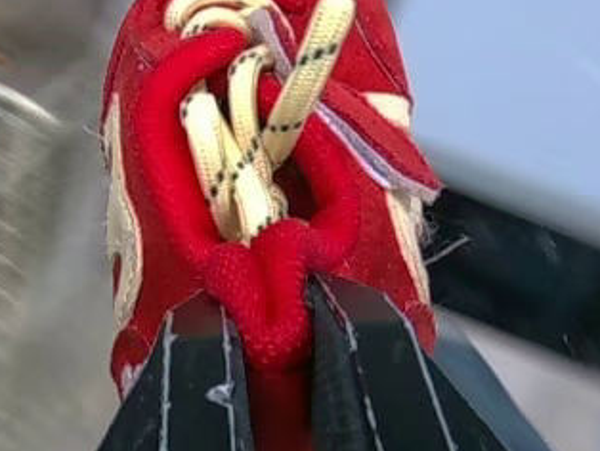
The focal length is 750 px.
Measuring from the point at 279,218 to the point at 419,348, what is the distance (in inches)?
1.34

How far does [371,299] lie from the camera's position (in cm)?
8.4

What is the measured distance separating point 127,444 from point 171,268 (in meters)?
0.04

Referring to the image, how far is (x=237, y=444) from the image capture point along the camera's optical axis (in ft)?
0.21

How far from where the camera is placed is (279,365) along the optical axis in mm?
82

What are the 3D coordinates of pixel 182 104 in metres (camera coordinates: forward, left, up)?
(0.105, 0.017, 0.017)

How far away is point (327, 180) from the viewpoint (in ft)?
0.35

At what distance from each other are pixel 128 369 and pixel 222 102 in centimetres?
4.2

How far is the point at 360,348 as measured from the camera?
0.07 m

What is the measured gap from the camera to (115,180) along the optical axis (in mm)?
113

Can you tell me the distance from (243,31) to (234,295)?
0.167 feet

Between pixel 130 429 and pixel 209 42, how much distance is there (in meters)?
0.06

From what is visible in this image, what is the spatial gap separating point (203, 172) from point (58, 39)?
157mm

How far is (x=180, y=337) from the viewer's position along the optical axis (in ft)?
0.25

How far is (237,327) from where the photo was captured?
81 mm

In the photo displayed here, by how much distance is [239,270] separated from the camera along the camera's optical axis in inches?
3.42

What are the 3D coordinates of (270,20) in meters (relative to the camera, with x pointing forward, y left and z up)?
(0.119, 0.005, 0.032)

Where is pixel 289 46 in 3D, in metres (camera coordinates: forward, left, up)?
(0.115, 0.002, 0.027)
